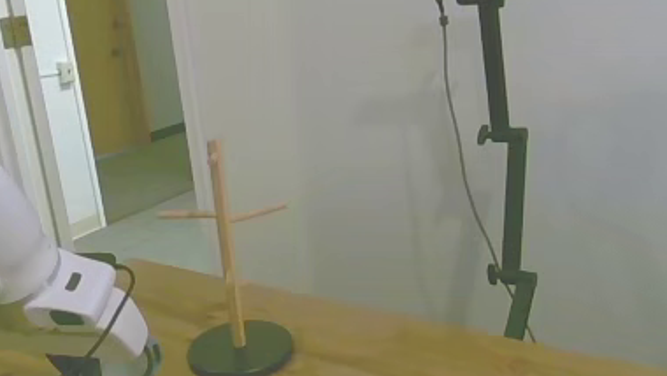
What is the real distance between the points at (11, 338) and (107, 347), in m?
0.116
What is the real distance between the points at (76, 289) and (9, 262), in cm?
7.6
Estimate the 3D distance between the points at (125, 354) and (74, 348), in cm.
5.9
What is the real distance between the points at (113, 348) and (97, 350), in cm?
2.1
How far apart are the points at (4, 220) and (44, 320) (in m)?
0.120
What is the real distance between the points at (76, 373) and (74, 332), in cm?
9.3
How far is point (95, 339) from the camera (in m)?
0.707
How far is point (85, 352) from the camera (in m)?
0.728
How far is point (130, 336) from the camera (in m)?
0.698
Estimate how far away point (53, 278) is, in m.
0.666
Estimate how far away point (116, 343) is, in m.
0.699
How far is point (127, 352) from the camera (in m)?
0.704
